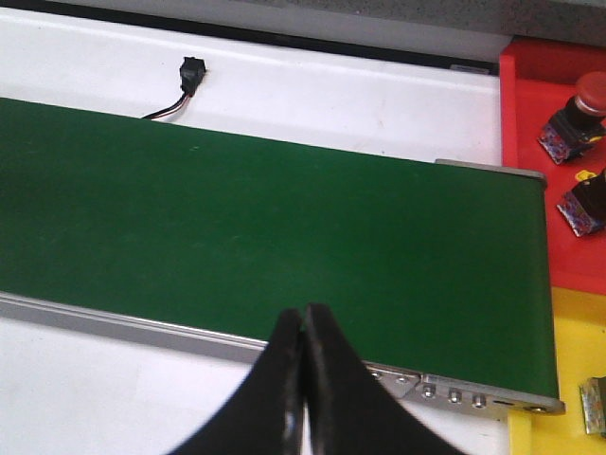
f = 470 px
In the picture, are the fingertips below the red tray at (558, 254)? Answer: Yes
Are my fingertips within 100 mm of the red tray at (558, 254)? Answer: No
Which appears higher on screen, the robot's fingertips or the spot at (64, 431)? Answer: The robot's fingertips
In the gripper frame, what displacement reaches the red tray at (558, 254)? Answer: 200 mm to the right; 88 mm down; 243 mm forward
